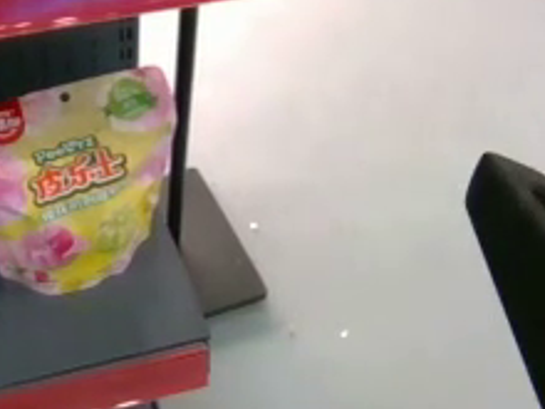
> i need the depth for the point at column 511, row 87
1.877 m.
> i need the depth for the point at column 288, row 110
1.734 m.
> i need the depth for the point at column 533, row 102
1.862 m.
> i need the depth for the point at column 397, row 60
1.873 m.
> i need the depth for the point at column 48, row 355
0.702 m.
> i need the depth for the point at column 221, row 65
1.782 m.
